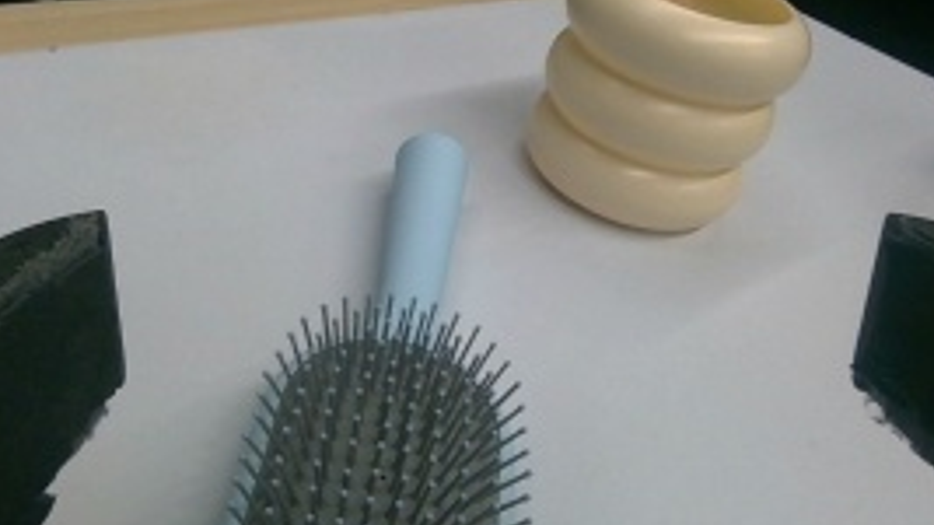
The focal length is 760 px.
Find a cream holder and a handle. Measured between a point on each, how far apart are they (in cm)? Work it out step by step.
Cream holder: at (680, 54), depth ≈ 28.9 cm
Handle: at (428, 190), depth ≈ 28.9 cm
Gap in the image plane ≈ 10.9 cm
Depth gap = 28.9 − 28.9 = 0.0 cm
Total distance = √(gap in the image plane² + depth gap²) = √(10.9² + 0.0²) = 10.9 cm
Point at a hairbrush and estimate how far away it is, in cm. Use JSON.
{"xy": [362, 477], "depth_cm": 17.6}
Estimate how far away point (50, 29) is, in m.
0.422
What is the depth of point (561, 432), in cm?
24.1
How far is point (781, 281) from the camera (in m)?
0.333
